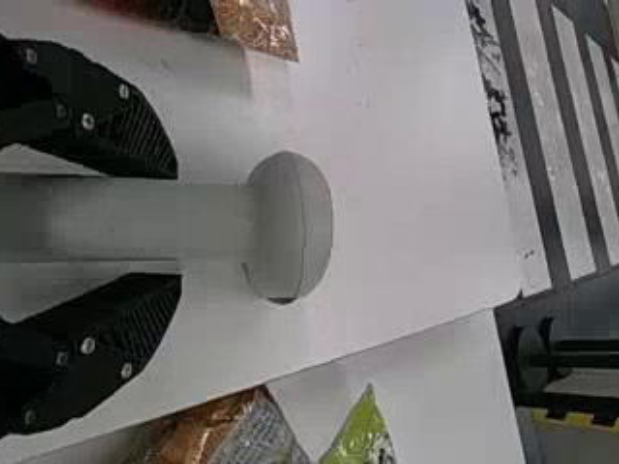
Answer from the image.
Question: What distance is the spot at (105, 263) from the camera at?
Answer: 18.9 cm.

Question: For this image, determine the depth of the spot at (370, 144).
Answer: 32.1 cm.

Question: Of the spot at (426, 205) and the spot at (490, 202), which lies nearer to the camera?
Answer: The spot at (426, 205).

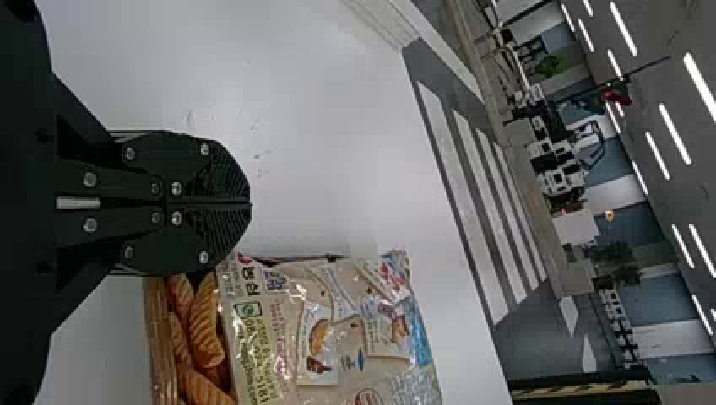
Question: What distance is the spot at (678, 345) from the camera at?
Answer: 1133.1 cm.

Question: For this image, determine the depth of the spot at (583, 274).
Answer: 581.7 cm.

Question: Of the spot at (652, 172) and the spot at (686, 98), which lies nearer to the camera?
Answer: The spot at (686, 98).

